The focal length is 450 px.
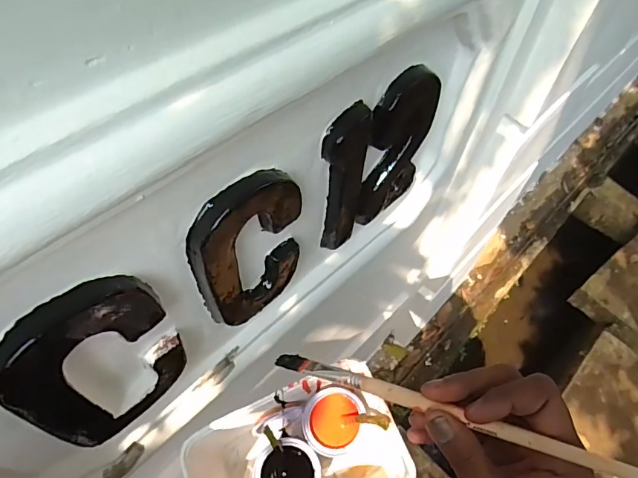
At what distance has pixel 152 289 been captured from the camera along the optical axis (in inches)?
13.98

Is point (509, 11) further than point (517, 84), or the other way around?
point (517, 84)

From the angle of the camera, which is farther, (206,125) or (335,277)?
(335,277)

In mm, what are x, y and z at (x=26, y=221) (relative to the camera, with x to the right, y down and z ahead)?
(-131, -8, 211)

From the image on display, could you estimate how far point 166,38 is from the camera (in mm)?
231

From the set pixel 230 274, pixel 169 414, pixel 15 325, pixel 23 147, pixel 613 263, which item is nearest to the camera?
pixel 23 147

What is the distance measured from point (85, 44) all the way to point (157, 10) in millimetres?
39

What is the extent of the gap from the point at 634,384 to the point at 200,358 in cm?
143.3

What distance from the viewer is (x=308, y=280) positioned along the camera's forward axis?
57.8 cm

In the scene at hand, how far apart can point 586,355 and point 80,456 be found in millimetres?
1483

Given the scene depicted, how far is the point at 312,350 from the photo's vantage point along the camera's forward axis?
1.05m

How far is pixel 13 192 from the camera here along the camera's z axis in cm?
20.6

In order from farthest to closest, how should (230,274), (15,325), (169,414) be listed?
(169,414) → (230,274) → (15,325)

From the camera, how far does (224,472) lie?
1.398 feet

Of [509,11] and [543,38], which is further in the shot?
[543,38]

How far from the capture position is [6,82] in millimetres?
198

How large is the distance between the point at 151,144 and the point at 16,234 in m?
0.07

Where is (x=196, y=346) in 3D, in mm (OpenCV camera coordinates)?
(-125, 110, 469)

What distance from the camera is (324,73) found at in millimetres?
294

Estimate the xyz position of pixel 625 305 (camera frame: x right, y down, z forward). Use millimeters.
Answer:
(1075, 233, 1512)

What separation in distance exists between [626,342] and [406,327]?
725mm

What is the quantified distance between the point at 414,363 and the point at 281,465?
1.14 metres

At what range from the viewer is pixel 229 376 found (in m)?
0.53
